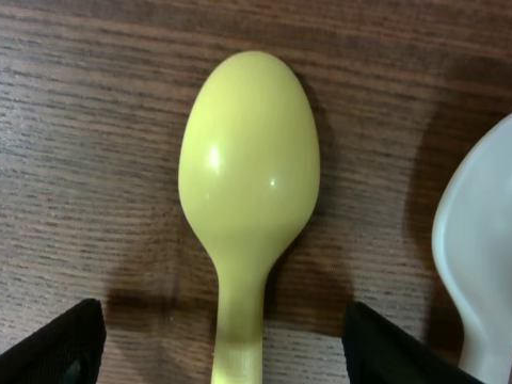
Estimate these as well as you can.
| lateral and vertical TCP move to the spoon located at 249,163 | Right 0.6 centimeters; up 4.4 centimeters. |
